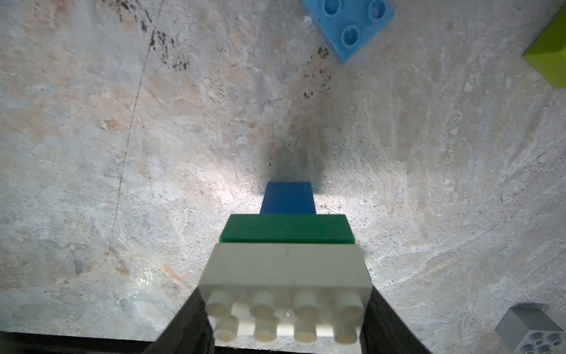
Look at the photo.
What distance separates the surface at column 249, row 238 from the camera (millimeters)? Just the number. 92
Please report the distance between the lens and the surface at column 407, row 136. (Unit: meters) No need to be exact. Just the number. 0.13
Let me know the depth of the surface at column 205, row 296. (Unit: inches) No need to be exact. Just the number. 3
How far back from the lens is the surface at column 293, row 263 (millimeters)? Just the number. 81
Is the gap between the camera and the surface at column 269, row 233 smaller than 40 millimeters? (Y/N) N
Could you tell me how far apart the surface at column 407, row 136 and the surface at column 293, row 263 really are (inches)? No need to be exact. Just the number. 4
